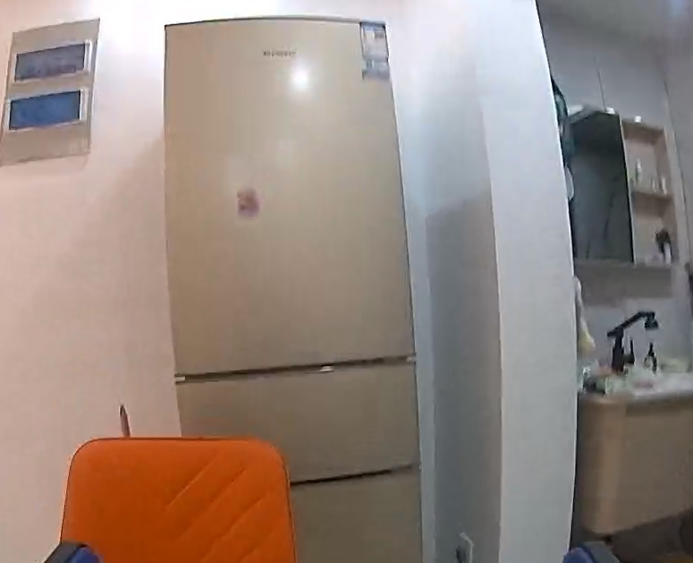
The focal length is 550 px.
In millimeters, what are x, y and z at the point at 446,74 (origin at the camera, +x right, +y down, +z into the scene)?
(301, -639, 1581)

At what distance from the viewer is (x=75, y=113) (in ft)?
5.18

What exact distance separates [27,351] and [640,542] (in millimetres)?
2453

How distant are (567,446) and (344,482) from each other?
648 mm

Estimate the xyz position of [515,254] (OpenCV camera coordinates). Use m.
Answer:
(0.432, -0.079, 1.372)

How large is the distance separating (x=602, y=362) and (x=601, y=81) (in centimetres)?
116.7

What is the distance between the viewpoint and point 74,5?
160.4 cm

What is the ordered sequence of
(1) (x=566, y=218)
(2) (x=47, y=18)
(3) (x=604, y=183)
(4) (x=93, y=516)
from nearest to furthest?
(4) (x=93, y=516)
(1) (x=566, y=218)
(2) (x=47, y=18)
(3) (x=604, y=183)

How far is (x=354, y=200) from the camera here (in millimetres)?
1209

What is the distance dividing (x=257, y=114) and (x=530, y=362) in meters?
0.90

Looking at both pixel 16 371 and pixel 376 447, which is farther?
pixel 16 371

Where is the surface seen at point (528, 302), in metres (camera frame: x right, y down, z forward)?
(0.470, 0.044, 1.368)

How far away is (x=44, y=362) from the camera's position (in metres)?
1.49

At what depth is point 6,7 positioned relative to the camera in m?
1.55

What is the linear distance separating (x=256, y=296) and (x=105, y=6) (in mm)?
1303

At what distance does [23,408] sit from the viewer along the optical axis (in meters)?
1.46

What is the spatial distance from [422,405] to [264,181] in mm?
972

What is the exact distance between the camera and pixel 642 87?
6.863 feet

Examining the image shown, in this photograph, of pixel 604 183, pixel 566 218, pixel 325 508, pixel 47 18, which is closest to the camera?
pixel 325 508

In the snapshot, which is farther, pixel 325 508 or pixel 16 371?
pixel 16 371

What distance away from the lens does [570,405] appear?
4.506 ft

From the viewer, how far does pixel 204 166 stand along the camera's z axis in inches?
44.97

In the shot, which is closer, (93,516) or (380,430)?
(93,516)
